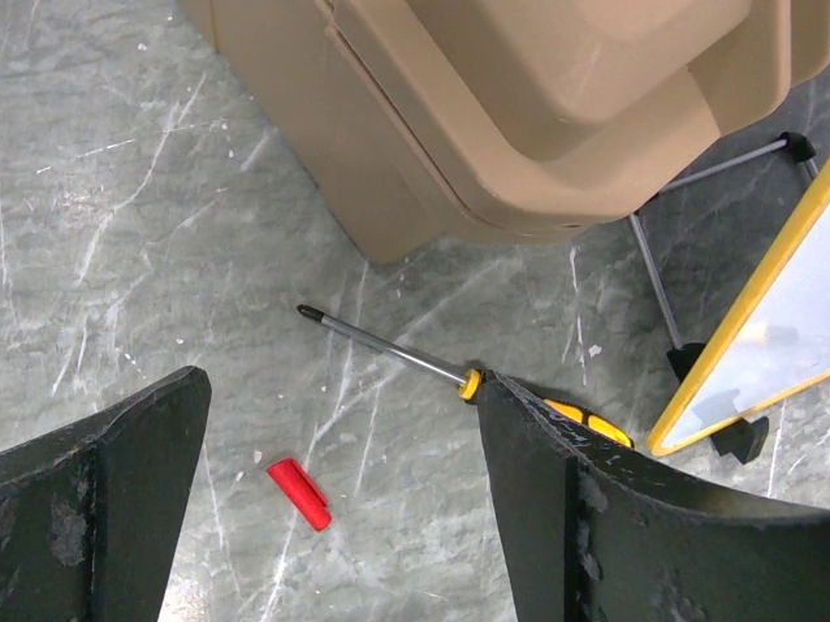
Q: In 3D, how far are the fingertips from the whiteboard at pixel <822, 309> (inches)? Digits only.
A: 8.9
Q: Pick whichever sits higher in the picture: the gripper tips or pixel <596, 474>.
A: the gripper tips
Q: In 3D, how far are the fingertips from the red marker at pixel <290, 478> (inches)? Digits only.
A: 6.1
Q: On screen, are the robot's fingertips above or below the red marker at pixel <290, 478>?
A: above
